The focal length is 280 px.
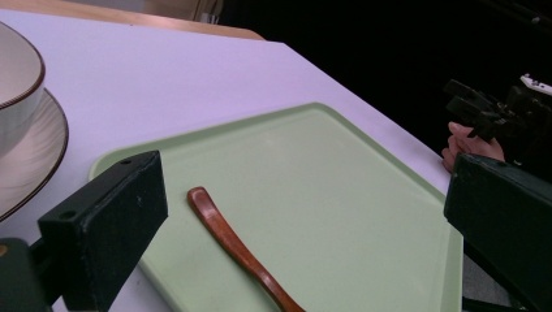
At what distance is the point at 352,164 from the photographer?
0.37 meters

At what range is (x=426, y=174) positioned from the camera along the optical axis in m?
0.48

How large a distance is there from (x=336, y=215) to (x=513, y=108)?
0.39 meters

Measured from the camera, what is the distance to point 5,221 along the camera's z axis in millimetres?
151

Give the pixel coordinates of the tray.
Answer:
[339,195]

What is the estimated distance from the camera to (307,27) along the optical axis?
131.2 centimetres

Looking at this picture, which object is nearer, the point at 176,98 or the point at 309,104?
the point at 176,98

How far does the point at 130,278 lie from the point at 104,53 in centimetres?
26.5

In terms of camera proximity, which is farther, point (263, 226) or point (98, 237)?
point (263, 226)

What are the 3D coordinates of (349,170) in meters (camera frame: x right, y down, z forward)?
(0.092, 0.019, 0.357)

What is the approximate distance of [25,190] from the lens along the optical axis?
0.474ft

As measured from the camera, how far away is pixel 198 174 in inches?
9.28

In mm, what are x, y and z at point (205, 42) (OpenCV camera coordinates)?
(-120, -192, 473)

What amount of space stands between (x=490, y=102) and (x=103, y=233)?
60.4 centimetres

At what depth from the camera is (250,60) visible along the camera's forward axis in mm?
506

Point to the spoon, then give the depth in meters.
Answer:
[237,247], 0.191 meters

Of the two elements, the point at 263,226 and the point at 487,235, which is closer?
the point at 487,235

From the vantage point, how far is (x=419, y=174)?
0.46 m

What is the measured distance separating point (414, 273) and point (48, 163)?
0.30 metres
